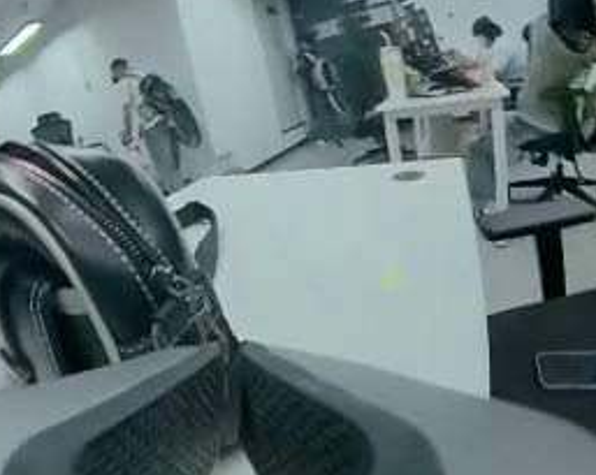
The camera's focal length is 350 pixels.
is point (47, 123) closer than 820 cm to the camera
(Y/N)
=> Y.
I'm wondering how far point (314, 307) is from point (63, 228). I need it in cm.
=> About 24.7 cm.
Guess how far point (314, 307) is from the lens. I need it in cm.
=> About 33.2 cm.
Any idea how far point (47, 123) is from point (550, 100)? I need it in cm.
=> About 469.8 cm.
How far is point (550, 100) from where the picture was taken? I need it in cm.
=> About 156.3 cm.
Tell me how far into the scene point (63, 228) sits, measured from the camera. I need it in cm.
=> About 11.8 cm.
